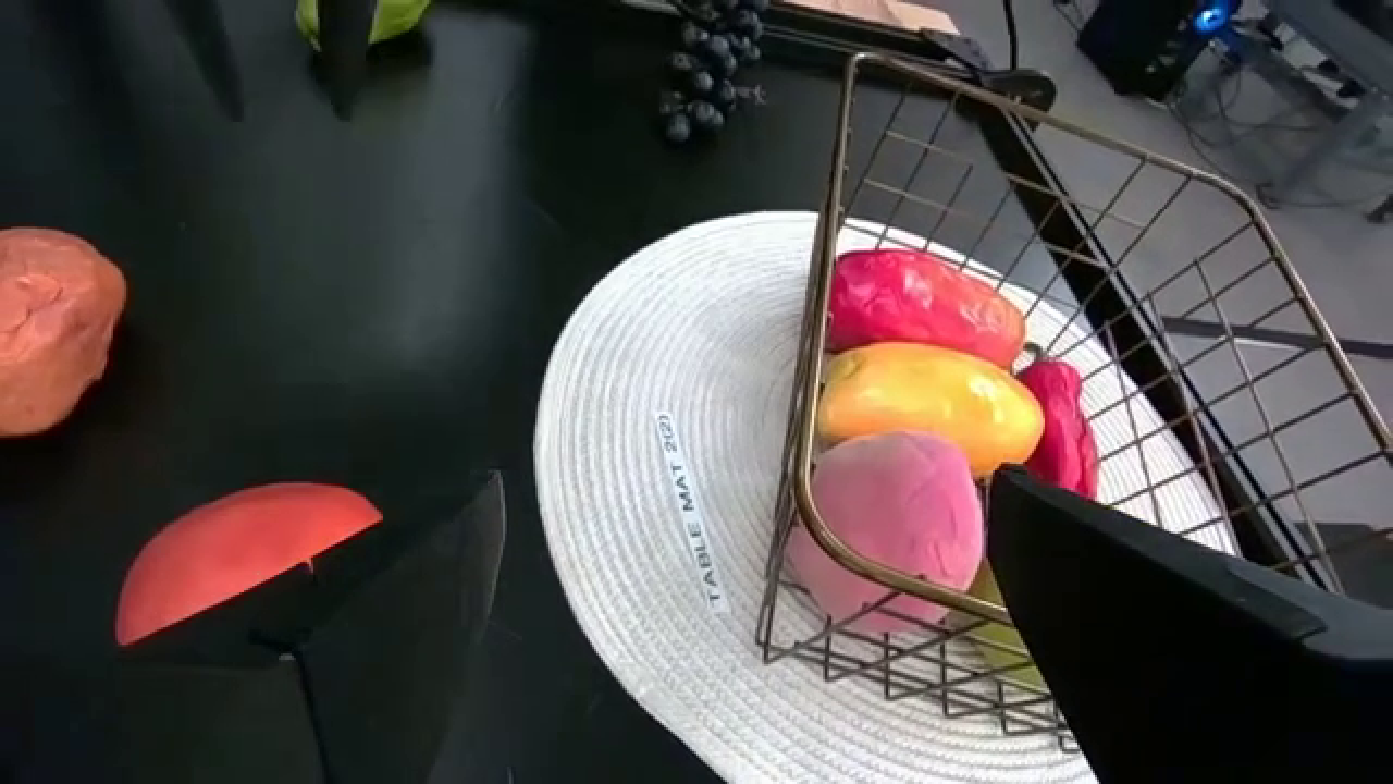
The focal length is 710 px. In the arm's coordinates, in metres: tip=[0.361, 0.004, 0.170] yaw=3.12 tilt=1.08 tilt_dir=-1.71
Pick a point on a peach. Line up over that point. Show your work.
Peach: pixel (884, 512)
Where the gripper would land: (611, 774)
Offset right in the image ≈ 0.082 m
Offset up in the image ≈ 0.074 m
Image right, in the arm's axes = (cos(yaw), sin(yaw)) = (cos(3.12), sin(3.12)) = (-1.000, 0.022)
Image up, in the arm's axes = (-sin(yaw), cos(yaw)) = (-0.022, -1.000)
Move = offset right × image right + offset up × image up = 0.082 × (-1.000, 0.022) + 0.074 × (-0.022, -1.000) = (-0.084, -0.072) m
Goal = tip + move = (0.361, 0.004) + (-0.084, -0.072) = (0.277, -0.068) m
Distance to move = √((-0.084)² + (-0.072)²) = 0.111 m
Lined up already (within 0.02 m)? 0.111 ≥ 0.02, so no
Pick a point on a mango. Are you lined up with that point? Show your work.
Mango: pixel (926, 403)
Where the gripper would land: (611, 774)
Offset right in the image ≈ 0.124 m
Offset up in the image ≈ 0.145 m
Image right, in the arm's axes = (cos(yaw), sin(yaw)) = (cos(3.12), sin(3.12)) = (-1.000, 0.022)
Image up, in the arm's axes = (-sin(yaw), cos(yaw)) = (-0.022, -1.000)
Move = offset right × image right + offset up × image up = 0.124 × (-1.000, 0.022) + 0.145 × (-0.022, -1.000) = (-0.127, -0.142) m
Goal = tip + move = (0.361, 0.004) + (-0.127, -0.142) = (0.234, -0.138) m
Distance to move = √((-0.127)² + (-0.142)²) = 0.191 m
Lined up (within 0.02 m)? 0.191 ≥ 0.02, so no
